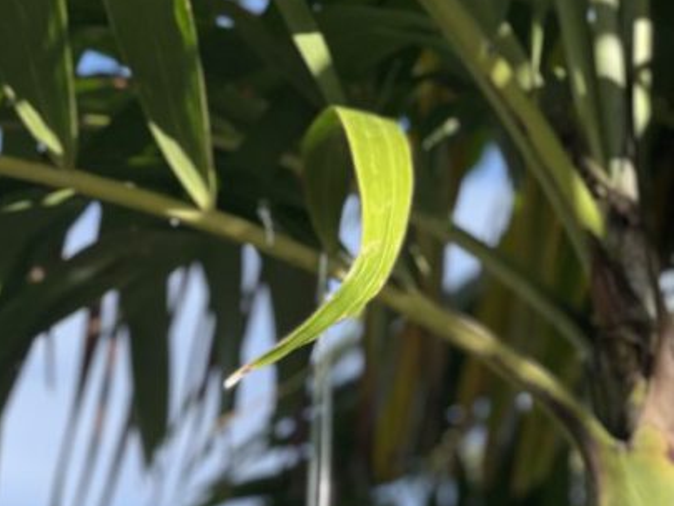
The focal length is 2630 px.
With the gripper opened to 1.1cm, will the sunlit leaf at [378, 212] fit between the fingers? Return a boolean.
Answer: false
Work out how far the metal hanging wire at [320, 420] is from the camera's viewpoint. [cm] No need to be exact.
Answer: 80cm
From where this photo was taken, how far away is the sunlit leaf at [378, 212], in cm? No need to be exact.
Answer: 69cm
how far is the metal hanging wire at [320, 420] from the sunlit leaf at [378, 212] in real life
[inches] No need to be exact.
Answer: 5in
